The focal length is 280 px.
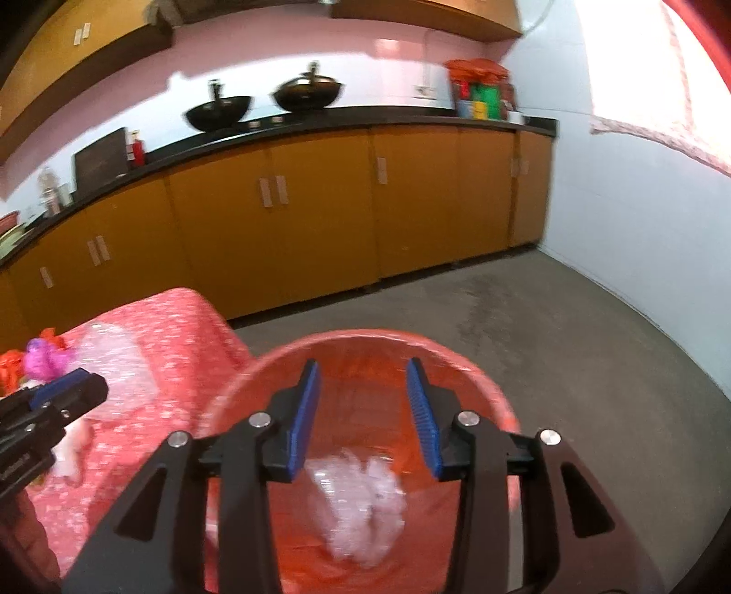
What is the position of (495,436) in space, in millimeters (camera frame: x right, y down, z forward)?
(38, 40, 67)

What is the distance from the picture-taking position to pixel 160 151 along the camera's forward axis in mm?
1019

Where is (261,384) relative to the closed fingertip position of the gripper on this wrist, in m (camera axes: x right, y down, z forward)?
(-0.109, 0.055, 0.141)

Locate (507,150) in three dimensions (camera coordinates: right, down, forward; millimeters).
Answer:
(701, -723, 1106)

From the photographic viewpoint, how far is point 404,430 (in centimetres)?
34.1

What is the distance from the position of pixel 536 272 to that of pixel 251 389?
1520mm

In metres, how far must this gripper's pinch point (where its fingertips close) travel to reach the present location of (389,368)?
0.193

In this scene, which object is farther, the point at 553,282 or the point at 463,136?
the point at 553,282

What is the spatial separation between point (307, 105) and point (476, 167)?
0.793m

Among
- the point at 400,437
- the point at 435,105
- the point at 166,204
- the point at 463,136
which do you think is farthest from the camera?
the point at 435,105

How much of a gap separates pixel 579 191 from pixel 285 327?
167.8cm

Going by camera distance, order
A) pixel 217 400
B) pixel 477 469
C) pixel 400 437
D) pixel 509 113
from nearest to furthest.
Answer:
1. pixel 477 469
2. pixel 217 400
3. pixel 400 437
4. pixel 509 113

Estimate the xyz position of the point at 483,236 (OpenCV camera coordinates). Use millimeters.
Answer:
(611, -314, 1324)

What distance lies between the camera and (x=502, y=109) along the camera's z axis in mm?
1262

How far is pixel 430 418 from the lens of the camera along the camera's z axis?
7.9cm

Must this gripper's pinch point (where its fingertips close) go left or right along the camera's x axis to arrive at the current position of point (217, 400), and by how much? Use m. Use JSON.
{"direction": "left", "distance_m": 0.142}

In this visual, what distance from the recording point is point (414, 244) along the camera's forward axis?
47.63 inches

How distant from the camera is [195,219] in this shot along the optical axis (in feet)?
2.731

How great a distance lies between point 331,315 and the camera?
1158mm

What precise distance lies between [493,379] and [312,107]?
125.4 centimetres

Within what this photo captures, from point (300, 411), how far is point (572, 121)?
1.794m

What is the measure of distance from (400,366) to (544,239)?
5.515ft

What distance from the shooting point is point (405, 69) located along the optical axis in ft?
4.064

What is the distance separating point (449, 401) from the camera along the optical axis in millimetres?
88

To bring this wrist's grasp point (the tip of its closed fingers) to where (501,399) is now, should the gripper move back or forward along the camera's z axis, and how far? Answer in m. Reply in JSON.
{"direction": "forward", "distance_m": 0.087}

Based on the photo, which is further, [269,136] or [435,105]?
[435,105]

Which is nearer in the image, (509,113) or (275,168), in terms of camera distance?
(275,168)
